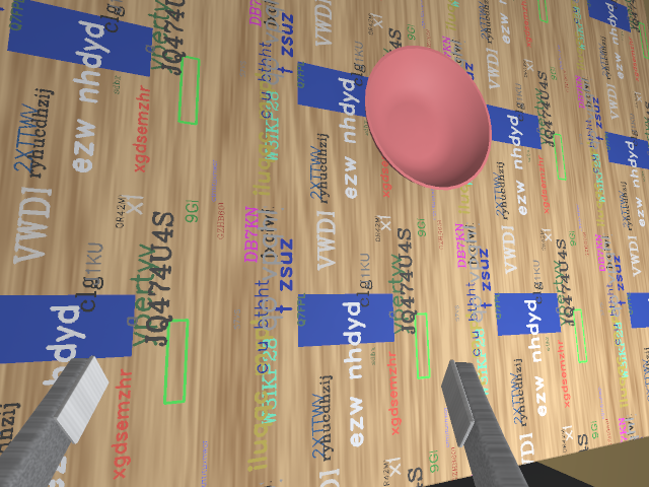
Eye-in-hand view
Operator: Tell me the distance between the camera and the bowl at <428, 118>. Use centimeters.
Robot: 41.1cm
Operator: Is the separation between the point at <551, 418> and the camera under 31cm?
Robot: nope
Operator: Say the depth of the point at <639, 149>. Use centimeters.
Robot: 55.2cm
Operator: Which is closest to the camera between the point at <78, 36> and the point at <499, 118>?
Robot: the point at <78, 36>
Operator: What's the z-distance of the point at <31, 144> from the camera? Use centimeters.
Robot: 27.6cm
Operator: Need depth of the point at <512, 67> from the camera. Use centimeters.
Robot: 47.9cm
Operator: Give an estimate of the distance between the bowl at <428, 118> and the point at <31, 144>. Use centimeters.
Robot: 36.1cm
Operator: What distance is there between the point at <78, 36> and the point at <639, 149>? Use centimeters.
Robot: 70.7cm
